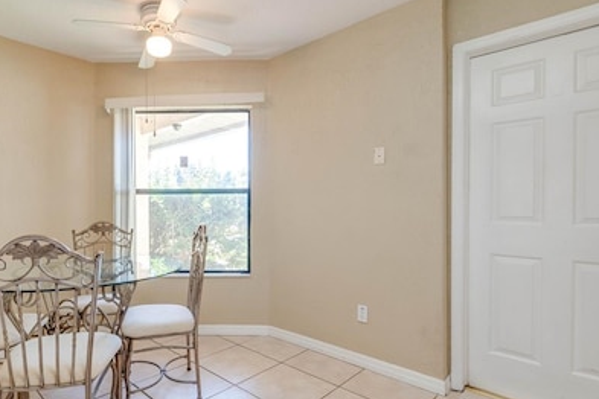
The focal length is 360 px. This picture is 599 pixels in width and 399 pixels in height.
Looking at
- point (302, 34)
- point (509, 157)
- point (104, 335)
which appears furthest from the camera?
point (302, 34)

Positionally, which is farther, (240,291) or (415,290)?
(240,291)

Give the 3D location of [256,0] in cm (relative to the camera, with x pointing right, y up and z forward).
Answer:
(-29, 123, 229)

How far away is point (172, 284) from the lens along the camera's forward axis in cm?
306

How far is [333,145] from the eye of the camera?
2.81 meters

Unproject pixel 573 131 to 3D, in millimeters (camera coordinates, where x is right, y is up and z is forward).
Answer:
(1345, 336, 2137)

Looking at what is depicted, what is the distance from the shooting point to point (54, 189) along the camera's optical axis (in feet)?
8.98

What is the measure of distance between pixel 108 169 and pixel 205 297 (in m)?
1.43

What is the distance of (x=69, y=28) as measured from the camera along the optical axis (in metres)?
2.41

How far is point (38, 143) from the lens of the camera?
2647 mm

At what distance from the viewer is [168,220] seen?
317 cm

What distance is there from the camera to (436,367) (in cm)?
233

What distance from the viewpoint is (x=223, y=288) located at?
313 centimetres

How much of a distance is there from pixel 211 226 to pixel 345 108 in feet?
4.97

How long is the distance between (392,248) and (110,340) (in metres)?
1.79

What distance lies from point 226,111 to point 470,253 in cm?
218

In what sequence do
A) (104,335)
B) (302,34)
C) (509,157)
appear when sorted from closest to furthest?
(104,335), (509,157), (302,34)

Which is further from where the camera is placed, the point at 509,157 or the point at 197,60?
the point at 197,60

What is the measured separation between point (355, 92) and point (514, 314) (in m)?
1.68

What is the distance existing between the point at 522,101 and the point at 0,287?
9.01 feet

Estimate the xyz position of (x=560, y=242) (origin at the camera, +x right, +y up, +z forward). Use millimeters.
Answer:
(1316, -234, 2166)

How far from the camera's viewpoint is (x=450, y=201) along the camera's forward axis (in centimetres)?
241
